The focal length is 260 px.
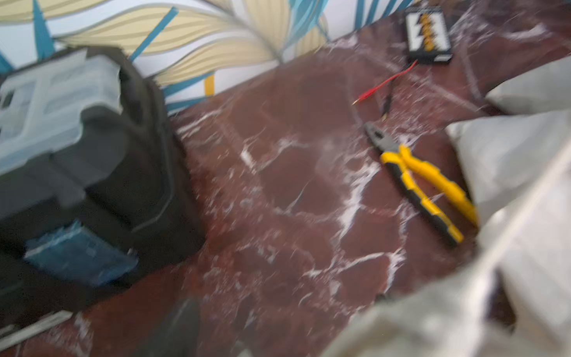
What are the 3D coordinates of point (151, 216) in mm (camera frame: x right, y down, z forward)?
(-115, 29, 228)

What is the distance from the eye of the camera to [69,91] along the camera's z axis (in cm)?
21.6

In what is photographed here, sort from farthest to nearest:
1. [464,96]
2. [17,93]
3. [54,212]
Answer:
[464,96]
[17,93]
[54,212]

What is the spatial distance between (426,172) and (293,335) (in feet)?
0.76

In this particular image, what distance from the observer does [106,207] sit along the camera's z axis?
0.20 metres

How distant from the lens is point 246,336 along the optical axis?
0.28 m

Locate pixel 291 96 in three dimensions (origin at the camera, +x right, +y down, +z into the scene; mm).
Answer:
(11, -134, 441)

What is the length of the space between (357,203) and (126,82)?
0.29 meters

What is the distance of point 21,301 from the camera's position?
0.770 ft

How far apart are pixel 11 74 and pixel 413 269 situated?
0.45 meters

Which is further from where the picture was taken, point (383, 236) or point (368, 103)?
point (368, 103)

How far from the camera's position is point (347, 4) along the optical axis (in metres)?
0.48

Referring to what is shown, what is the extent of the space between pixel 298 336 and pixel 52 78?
0.32m

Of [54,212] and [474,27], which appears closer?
[54,212]

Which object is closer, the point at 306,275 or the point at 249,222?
the point at 306,275

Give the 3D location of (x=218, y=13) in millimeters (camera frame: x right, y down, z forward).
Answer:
(-104, -242, 391)

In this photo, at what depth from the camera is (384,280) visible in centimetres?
28.3

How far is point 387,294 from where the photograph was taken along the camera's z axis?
27.6 cm

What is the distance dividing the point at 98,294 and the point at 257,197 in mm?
198

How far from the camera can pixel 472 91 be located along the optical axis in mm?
391

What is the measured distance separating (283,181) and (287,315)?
0.494 feet

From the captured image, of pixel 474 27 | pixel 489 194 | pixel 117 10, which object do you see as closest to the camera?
pixel 489 194

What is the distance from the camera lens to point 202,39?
0.41 metres
